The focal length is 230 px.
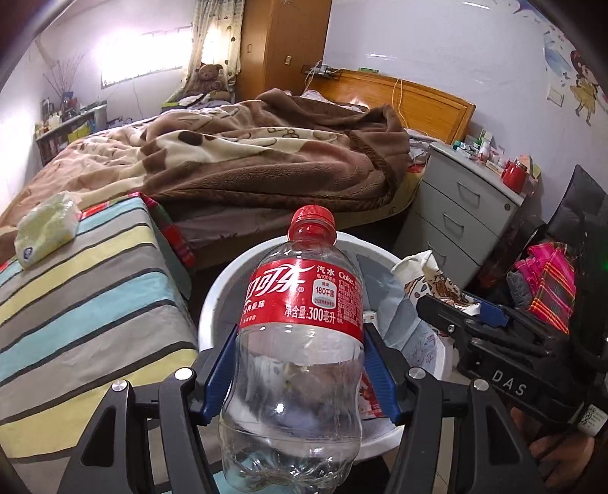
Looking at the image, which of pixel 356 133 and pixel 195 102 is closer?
pixel 356 133

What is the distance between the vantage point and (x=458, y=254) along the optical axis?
73.1 cm

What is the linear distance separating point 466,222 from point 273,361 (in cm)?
84.6

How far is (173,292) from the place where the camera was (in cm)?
21.7

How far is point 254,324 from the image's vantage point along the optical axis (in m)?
0.096

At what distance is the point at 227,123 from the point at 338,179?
0.514 meters

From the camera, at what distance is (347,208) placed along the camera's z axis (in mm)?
576

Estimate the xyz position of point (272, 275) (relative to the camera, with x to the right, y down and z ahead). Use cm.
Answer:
(-1.4, 0.4, 10.8)

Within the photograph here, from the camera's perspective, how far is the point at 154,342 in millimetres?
163

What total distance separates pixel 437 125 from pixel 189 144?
3.668 feet

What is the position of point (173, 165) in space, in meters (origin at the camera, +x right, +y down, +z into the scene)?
(-0.323, -0.254, 0.483)

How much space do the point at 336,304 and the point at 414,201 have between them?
0.890 m

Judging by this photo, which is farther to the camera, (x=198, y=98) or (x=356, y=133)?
(x=198, y=98)

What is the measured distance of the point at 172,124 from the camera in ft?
1.955

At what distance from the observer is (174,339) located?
168mm

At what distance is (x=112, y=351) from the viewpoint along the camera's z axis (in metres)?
0.146

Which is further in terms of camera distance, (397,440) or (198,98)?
(198,98)

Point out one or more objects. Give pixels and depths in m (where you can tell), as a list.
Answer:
- striped cover [87,304]
- empty cola bottle [300,342]: 0.088 m
- pale green tissue pack [47,231]
